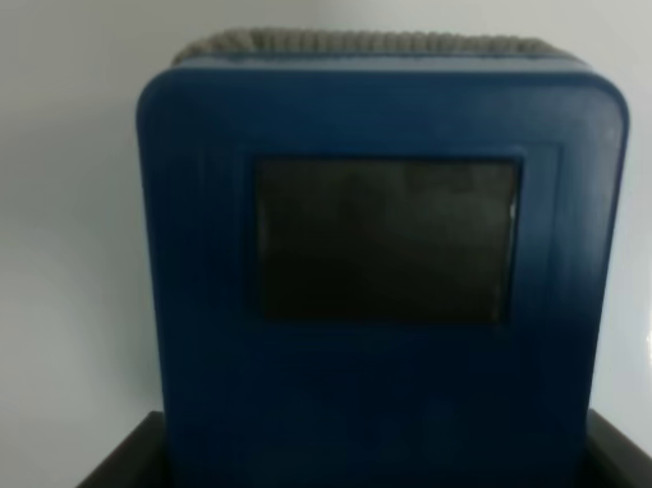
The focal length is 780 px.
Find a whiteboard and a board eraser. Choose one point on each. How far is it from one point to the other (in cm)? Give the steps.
Whiteboard: at (41, 175), depth ≈ 17.8 cm
Board eraser: at (379, 316), depth ≈ 9.3 cm
Offset across the image ≈ 7.9 cm
Depth offset = 17.8 − 9.3 = 8.5 cm
Distance = √(offset across the image² + depth offset²) = √(7.9² + 8.5²) = 11.6 cm
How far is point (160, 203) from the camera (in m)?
0.088
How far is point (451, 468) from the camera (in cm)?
9.9
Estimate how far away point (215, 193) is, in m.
0.088
